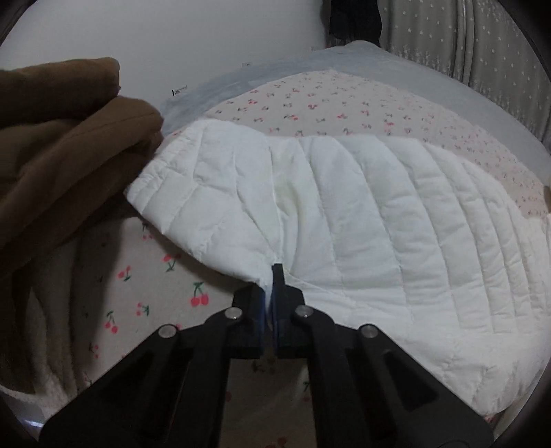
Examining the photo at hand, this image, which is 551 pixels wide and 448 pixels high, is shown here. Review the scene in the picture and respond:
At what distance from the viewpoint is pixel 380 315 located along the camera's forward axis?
0.260 ft

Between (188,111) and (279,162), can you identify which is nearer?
(279,162)

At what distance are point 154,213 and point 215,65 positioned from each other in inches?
45.79

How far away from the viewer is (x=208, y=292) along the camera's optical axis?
110 mm

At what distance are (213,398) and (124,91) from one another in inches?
41.92

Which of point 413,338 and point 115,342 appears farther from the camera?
point 115,342

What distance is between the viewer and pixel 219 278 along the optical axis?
0.376ft

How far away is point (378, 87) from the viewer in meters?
0.320

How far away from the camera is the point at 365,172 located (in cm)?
12.5

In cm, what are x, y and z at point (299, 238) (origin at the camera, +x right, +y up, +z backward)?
(1.7, -1.0, -11.0)

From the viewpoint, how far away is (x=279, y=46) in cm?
109.8

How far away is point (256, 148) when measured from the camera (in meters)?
0.156

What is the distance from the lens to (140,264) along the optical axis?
12.6 cm

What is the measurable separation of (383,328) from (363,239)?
4.7cm

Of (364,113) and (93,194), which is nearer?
(93,194)

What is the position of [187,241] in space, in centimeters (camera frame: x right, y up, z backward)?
(-4.5, -1.2, -11.3)

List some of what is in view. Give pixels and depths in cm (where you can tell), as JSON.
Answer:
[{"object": "brown garment", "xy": [62, 144]}, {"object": "cuff", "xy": [165, 179], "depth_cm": 13.7}]

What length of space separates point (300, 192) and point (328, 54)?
759mm
